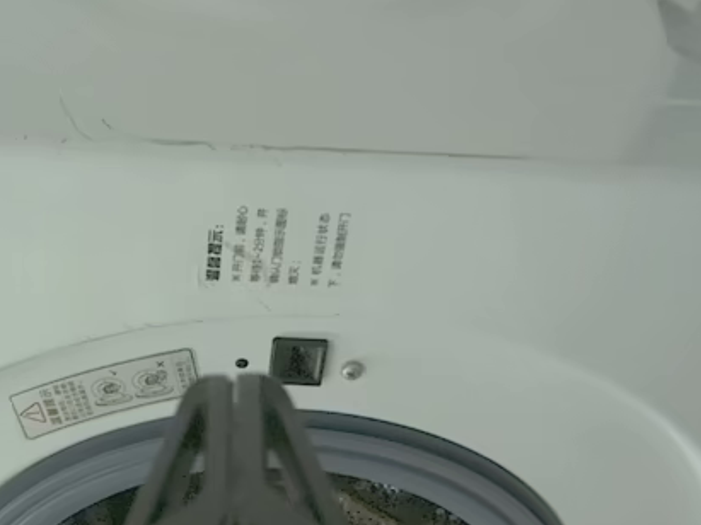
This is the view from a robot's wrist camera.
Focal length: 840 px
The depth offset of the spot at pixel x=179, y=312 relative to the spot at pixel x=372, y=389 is -6.0 cm.
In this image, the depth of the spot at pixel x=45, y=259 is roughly 27.4 cm.
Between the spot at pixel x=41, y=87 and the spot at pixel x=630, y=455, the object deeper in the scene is the spot at pixel x=630, y=455.
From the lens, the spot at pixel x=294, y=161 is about 26.8 cm away.
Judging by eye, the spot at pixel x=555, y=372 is 35.1 cm from the camera.
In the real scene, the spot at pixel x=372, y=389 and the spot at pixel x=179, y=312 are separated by 9.8 cm, point to point.
